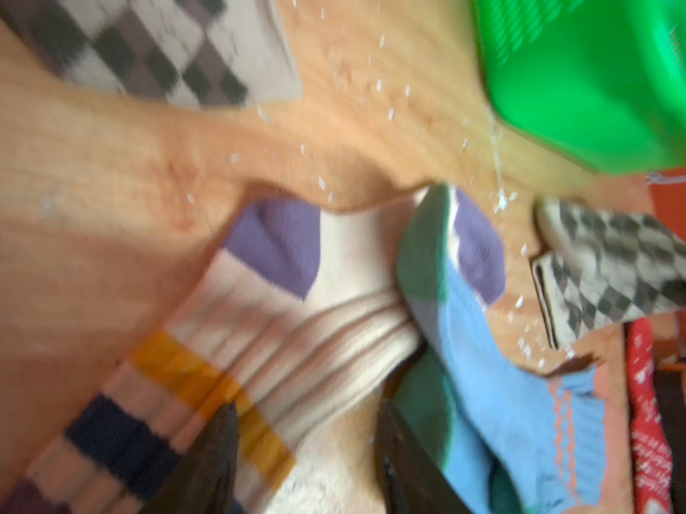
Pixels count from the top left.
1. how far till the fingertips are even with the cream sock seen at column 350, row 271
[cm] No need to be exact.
5 cm
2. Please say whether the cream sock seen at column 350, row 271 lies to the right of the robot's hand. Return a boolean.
true
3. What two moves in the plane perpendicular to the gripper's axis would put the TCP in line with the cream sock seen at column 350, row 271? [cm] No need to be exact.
right by 2 cm; up by 2 cm
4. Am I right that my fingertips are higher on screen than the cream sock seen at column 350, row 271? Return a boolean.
false
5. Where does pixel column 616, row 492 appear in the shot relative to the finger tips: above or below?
below
